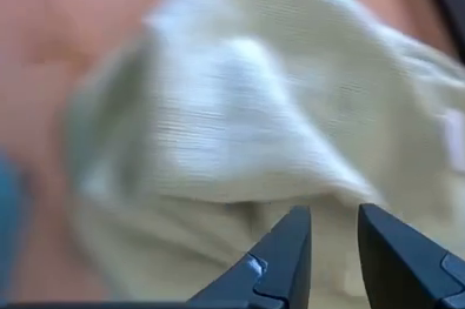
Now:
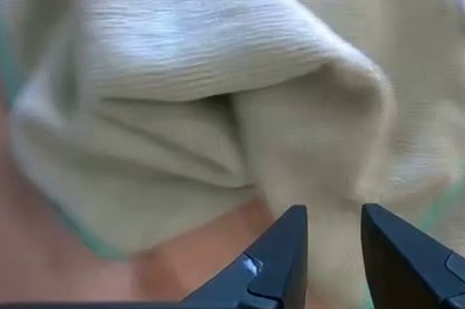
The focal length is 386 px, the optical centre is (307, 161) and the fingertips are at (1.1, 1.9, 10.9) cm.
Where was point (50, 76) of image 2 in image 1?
[112, 166]
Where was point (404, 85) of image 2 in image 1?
[396, 199]
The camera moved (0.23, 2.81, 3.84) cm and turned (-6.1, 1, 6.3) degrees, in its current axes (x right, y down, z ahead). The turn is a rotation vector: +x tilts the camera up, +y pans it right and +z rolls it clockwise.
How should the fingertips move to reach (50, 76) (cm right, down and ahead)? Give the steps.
Same point in image 1: (112, 166)
Lens distortion: small
With the camera's turn undone = (112, 166) rotated by (6.1, -1, -6.3) degrees = (103, 147)
Parallax in y = 147 − 76 = 71 px
Pixels from centre = 147 − 161 = -14 px
Depth = (focal length × move down − pixels from centre × move ahead) / parallax = (386 × 2.81 − (-14) × 3.84) / 71 = (1084.66 − (-53.76)) / 71 = 1138.42 / 71 = 16.0 cm
Right of the camera ≈ -10.9 cm
Down from the camera ≈ -3.5 cm
Offset = (right, down, depth) − fingertips = (-10.9, -3.5, 16.0) − (1.1, 1.9, 10.9) = (-12.0, -5.4, 5.1) cm
Would closing now pinch that exact spot? no
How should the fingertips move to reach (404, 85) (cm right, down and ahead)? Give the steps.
Same point in image 1: (396, 199)
Lens distortion: small
With the camera's turn undone = (396, 199) rotated by (6.1, -1, -6.3) degrees = (390, 148)
Parallax in y = 148 − 85 = 63 px
Pixels from centre = 148 − 161 = -13 px
Depth = (focal length × move down − pixels from centre × move ahead) / parallax = (386 × 2.81 − (-13) × 3.84) / 63 = (1084.66 − (-49.92)) / 63 = 1134.58 / 63 = 18.0 cm
Right of the camera = (x − centre x) × depth / focal length = (404 − 307) × 18.0 / 386 = 4.5 cm
Down from the camera = (y − centre y) × depth / focal length = (85 − 161) × 18.0 / 386 = -3.5 cm
Offset = (right, down, depth) − fingertips = (4.5, -3.5, 18.0) − (1.1, 1.9, 10.9) = (3.4, -5.4, 7.1) cm
Would closing now pinch that exact spot? no
